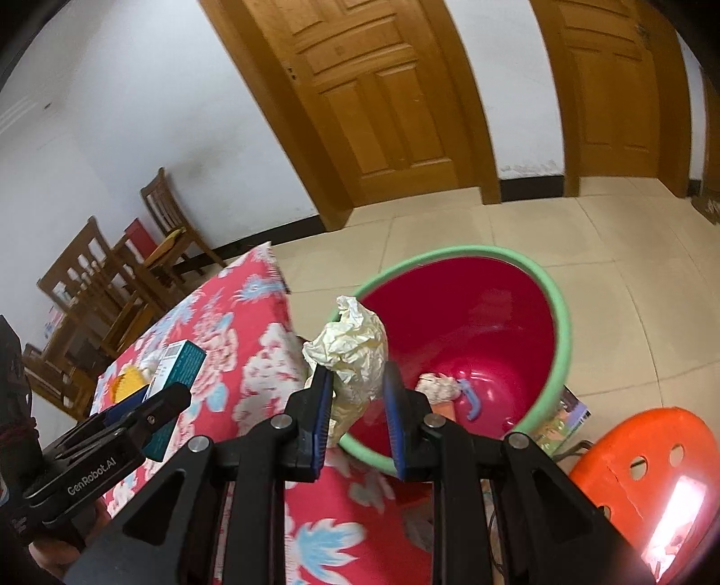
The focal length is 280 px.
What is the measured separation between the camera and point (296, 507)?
0.155 m

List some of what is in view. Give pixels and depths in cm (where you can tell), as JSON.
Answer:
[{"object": "orange stool", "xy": [648, 460]}, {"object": "lit phone", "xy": [675, 513]}, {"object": "white wad", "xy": [436, 387], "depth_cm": 41.0}, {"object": "crumpled cream paper ball", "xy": [356, 347], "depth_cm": 11.6}]

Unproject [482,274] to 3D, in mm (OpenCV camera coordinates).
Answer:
(143, -27, 295)

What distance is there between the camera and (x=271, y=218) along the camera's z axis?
5.442 feet

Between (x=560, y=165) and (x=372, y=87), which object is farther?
(x=372, y=87)

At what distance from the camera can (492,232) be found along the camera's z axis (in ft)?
3.526

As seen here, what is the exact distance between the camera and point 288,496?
164mm

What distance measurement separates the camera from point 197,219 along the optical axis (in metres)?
1.771

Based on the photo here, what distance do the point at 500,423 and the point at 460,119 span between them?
1.351 m

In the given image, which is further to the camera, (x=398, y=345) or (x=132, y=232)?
(x=132, y=232)

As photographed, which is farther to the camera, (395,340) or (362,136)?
(362,136)

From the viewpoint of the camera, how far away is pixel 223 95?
1.041 m

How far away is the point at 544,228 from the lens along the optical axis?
0.963m

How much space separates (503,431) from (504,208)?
113.7 cm

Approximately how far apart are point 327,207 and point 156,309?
1086 mm

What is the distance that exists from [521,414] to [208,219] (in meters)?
2.090

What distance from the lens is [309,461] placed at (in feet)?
0.214

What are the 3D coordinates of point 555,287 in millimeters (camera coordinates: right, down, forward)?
(168, -9, 192)
